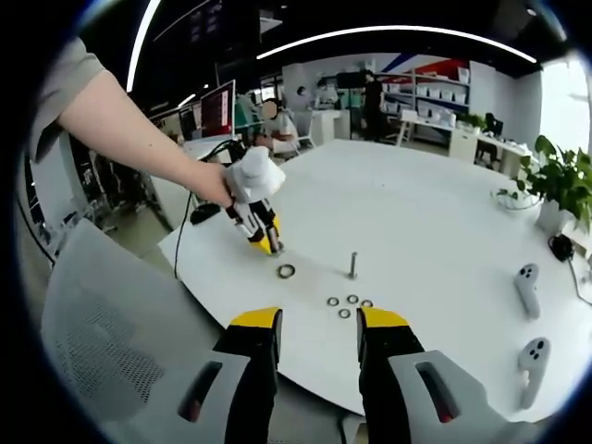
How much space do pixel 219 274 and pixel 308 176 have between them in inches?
19.49

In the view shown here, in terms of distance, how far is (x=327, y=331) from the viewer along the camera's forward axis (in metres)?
0.254

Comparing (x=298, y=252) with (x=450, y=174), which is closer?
(x=298, y=252)

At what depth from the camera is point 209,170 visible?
0.265m

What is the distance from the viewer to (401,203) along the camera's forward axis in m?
0.515

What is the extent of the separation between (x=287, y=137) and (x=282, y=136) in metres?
0.068

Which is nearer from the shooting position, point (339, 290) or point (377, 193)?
point (339, 290)

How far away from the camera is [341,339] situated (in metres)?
0.240

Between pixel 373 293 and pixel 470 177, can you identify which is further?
pixel 470 177

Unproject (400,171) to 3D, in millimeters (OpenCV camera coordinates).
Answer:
(358, -205, 709)

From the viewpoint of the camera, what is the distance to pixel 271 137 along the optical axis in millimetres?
2645

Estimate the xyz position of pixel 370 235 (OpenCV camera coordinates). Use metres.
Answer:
(0.132, 0.028, 0.419)

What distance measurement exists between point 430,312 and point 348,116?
4.252 metres

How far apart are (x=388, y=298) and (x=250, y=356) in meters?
0.281

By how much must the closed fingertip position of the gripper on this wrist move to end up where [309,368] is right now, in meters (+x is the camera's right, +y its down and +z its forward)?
(-0.013, 0.139, 0.081)

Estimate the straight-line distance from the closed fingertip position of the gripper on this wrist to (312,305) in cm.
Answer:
18.4

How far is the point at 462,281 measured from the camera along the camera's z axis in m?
0.278

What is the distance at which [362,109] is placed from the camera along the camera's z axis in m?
3.846

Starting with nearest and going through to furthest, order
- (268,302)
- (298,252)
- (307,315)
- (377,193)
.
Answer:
(307,315) → (268,302) → (298,252) → (377,193)

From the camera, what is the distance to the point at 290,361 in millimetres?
219

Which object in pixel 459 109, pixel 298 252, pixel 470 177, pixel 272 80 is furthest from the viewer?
pixel 272 80

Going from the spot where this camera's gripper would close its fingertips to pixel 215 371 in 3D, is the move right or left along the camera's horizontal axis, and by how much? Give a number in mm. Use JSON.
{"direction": "left", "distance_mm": 46}

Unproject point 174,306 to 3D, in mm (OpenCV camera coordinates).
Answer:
(-274, 168, 296)

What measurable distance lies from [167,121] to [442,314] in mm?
5982

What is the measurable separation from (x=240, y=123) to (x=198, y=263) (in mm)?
1784

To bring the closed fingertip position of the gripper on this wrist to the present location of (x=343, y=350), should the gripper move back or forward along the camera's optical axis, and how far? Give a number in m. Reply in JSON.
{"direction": "forward", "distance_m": 0.100}

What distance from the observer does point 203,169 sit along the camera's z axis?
0.259 meters
